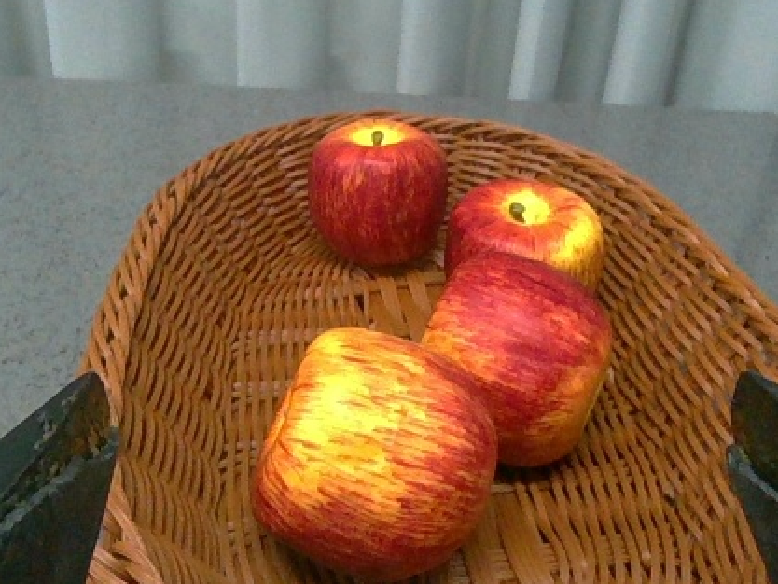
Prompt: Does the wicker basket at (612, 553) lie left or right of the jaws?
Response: right

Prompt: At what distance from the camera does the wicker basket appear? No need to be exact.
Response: 0.24 meters

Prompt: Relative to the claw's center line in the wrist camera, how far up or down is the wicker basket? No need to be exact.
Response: down by 0.14 meters

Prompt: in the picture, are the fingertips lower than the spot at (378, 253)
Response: yes

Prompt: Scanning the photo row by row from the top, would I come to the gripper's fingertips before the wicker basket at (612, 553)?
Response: yes

